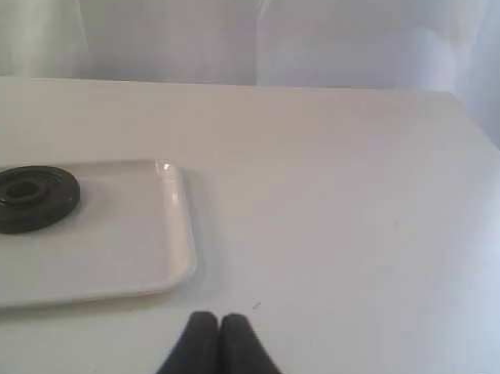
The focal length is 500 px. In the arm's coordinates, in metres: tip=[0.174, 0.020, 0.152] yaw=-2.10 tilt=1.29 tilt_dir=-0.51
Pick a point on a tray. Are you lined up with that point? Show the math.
Tray: pixel (138, 263)
Where the gripper would land if it went straight down: below the picture
Error right in the picture ≈ -0.067 m
Error up in the picture ≈ 0.217 m
Picture right, in the arm's axes = (cos(yaw), sin(yaw)) = (cos(-2.10), sin(-2.10)) = (-0.505, -0.863)
Picture up, in the arm's axes = (-sin(yaw), cos(yaw)) = (0.863, -0.505)
Move = error right * picture right + error up * picture up = -0.067 * (-0.505, -0.863) + 0.217 * (0.863, -0.505) = (0.221, -0.052) m
New position = tip + move = (0.174, 0.020) + (0.221, -0.052) = (0.395, -0.032) m
Distance to move = sqrt(0.221^2 + (-0.052)^2) = 0.227 m
Lined up (within 0.02 m)? 0.227 >= 0.02, so no
